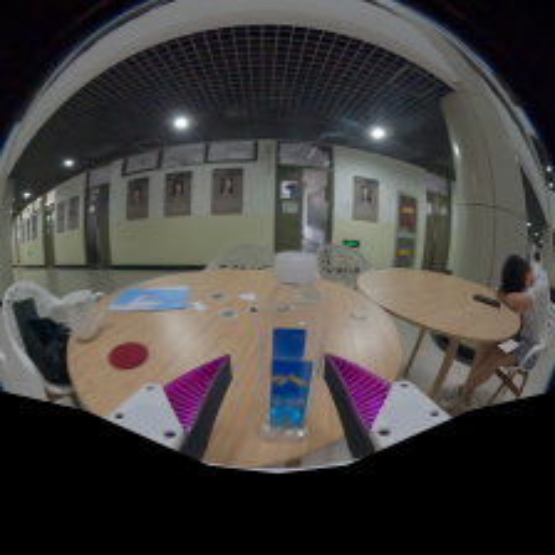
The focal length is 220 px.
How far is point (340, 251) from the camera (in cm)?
177.2
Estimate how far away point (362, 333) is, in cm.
45.4
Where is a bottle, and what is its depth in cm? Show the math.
Pixel: (293, 333)
Opposite edges: (263, 345), (323, 345)
Span in pixels = 323 - 263 = 60 px
Real span ≈ 5.0 cm
Depth = focal length × real span / span in pixels = 220 × 5.0 / 60 = 18.3 cm
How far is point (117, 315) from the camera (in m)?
0.461
